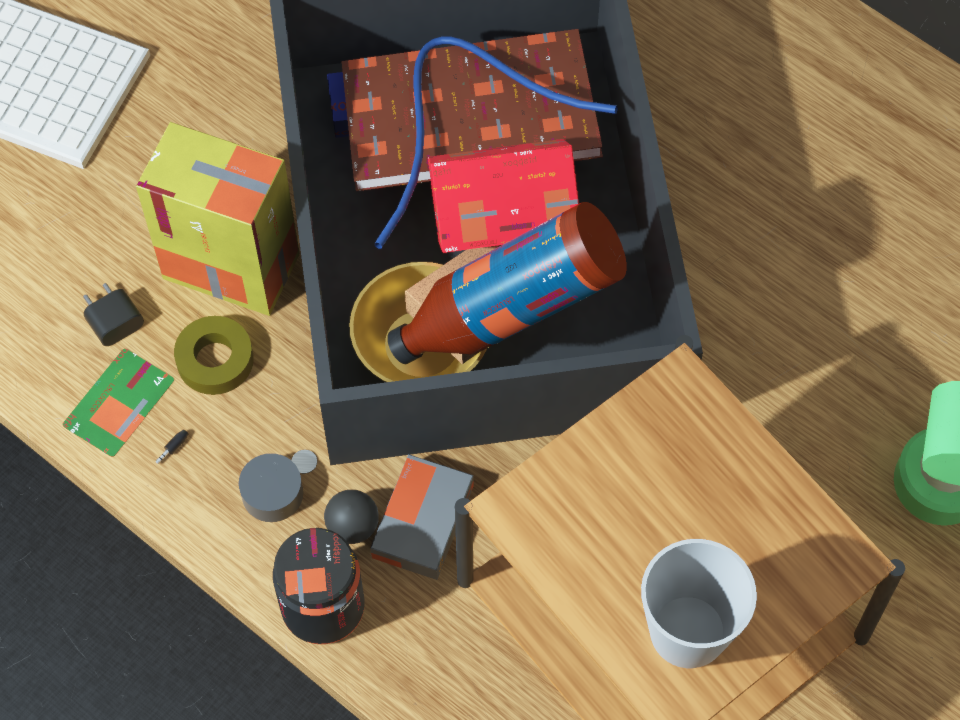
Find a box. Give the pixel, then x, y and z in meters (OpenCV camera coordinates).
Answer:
(421, 517), at (-0.047, 0.126, 1.676)

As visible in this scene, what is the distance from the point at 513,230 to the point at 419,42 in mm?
279

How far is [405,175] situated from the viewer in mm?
1743

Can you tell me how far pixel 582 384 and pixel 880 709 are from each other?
0.34m

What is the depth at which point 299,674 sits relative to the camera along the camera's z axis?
238.2 cm

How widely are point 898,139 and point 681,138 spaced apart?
0.19 metres

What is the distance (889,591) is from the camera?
5.055ft

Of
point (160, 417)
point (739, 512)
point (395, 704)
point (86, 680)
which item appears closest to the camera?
point (739, 512)

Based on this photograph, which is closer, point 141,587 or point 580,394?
point 580,394

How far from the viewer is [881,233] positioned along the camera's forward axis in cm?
181.6

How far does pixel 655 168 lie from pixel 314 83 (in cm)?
35.3

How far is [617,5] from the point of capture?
1777mm

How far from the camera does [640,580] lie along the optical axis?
1510 mm

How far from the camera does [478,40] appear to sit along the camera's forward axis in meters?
1.89

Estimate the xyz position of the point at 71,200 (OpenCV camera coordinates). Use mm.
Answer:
(-357, -139, 1833)

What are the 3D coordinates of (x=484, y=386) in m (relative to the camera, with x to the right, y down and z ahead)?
(0.004, 0.021, 1.629)

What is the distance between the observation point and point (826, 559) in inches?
59.73

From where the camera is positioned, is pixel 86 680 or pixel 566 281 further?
pixel 86 680
